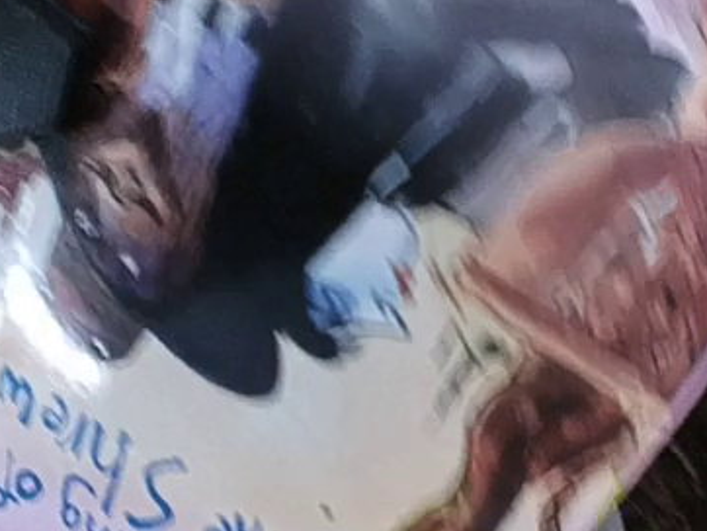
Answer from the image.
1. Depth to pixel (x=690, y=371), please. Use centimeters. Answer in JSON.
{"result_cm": 7.6}
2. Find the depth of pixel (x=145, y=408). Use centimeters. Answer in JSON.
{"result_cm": 9.4}
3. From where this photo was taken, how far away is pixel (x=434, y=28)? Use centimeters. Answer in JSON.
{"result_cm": 7.9}
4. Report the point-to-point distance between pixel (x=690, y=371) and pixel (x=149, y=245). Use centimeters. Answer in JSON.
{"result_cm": 7.4}
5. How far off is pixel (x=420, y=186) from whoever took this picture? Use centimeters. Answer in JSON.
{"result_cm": 8.2}
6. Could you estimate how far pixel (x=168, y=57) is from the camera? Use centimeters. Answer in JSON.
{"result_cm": 8.9}
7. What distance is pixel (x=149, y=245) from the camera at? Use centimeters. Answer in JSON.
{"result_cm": 9.1}
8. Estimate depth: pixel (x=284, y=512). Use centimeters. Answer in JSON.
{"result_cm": 9.0}
